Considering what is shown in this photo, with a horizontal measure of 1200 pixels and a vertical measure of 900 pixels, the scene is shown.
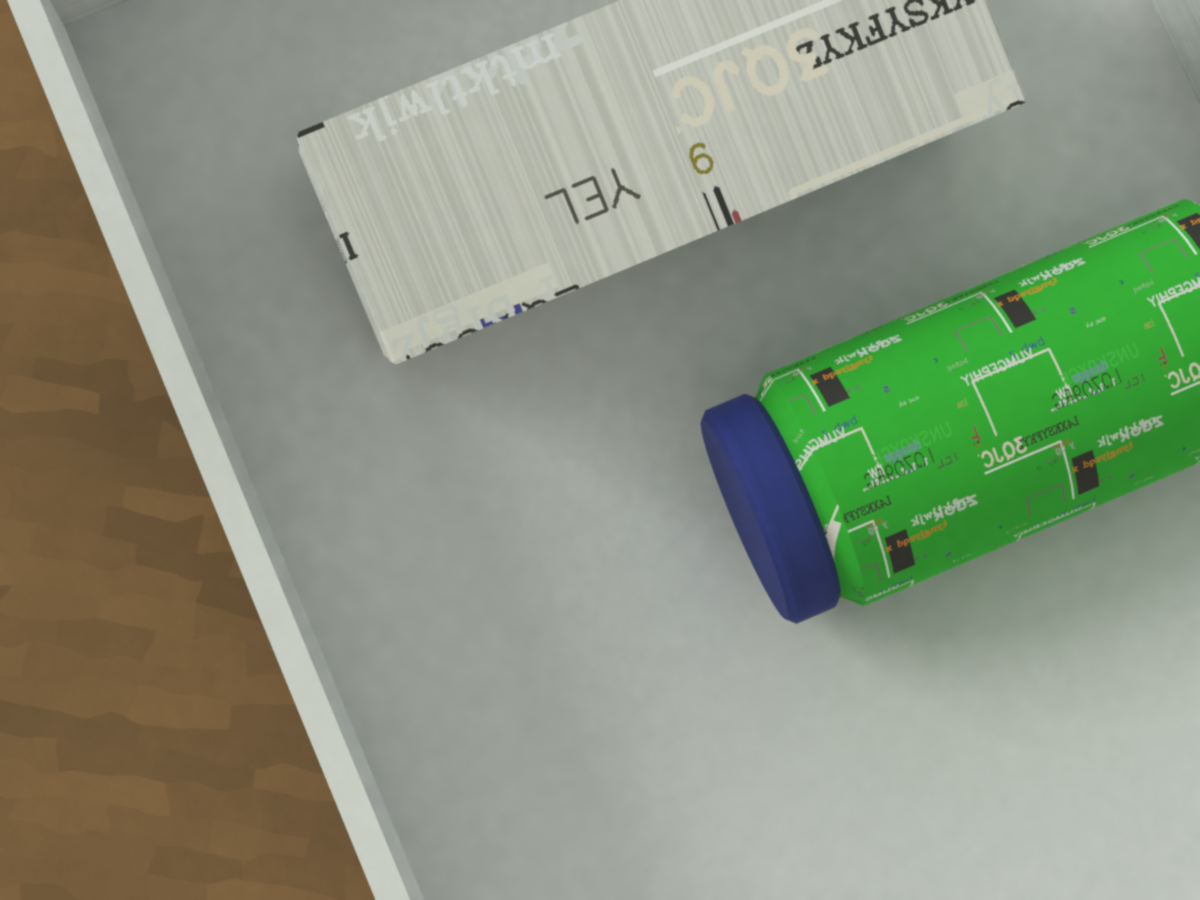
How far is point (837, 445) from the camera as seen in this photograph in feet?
2.444

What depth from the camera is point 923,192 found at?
82.4 centimetres

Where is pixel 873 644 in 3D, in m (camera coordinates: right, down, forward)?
(0.074, 0.053, 0.803)

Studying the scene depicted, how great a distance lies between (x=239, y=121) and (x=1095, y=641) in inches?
10.92

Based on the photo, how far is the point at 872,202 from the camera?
823 millimetres

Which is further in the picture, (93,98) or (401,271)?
(93,98)

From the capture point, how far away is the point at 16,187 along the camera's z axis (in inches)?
32.52

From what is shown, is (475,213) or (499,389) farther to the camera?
(499,389)

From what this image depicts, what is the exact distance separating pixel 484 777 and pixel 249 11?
225 millimetres

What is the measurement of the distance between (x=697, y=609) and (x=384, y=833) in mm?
120

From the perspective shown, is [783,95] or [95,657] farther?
[95,657]

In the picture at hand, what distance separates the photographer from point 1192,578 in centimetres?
80.6

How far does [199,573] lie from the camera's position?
0.808 metres

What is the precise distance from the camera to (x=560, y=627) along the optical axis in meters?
0.803

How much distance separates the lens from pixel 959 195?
32.42 inches

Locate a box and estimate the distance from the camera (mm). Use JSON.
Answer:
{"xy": [630, 144], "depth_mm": 730}

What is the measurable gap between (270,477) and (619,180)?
0.145m

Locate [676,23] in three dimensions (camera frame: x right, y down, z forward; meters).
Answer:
(0.019, -0.105, 0.729)
